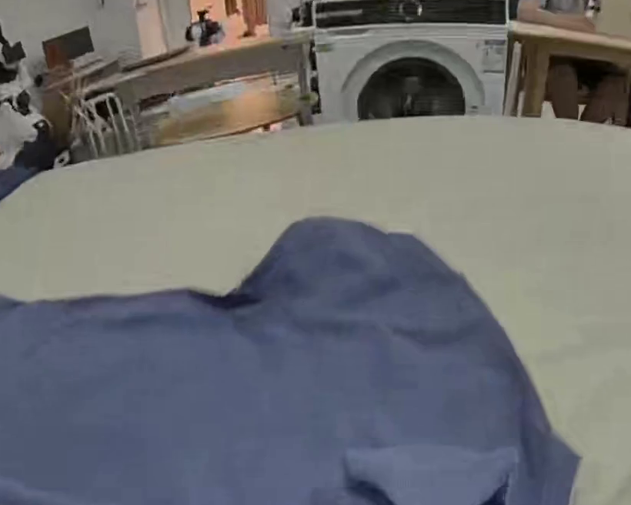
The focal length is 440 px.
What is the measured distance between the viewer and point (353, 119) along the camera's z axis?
142.5cm

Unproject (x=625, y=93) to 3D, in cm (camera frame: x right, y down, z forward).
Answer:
(138.8, -83.6, 164.5)

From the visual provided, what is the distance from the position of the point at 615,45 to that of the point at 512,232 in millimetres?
1124

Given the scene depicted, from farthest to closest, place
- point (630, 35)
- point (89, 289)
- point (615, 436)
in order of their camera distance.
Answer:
point (630, 35)
point (89, 289)
point (615, 436)

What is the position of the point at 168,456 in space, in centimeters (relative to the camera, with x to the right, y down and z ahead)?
(-11.2, 14.0, 28.5)

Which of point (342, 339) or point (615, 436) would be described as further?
point (342, 339)

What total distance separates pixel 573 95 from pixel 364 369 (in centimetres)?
192.8

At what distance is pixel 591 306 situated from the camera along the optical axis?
339 millimetres

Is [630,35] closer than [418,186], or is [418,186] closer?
[418,186]

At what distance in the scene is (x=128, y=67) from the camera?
1.663m

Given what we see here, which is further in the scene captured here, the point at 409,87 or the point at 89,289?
the point at 409,87

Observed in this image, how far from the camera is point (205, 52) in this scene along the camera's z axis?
60.07 inches

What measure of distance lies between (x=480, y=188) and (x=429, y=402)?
37.9 centimetres

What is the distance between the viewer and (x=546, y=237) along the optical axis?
1.468ft

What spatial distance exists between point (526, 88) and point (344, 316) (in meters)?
1.283

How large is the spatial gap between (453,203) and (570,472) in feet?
1.293

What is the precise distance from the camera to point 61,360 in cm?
39.1

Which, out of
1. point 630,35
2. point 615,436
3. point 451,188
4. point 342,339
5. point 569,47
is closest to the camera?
point 615,436

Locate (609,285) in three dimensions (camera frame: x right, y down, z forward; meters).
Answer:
(0.284, 0.023, 0.359)

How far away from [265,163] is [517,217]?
45.4 centimetres

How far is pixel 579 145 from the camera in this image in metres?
0.715

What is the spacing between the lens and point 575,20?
1.380 meters

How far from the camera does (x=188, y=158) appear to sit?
920 mm
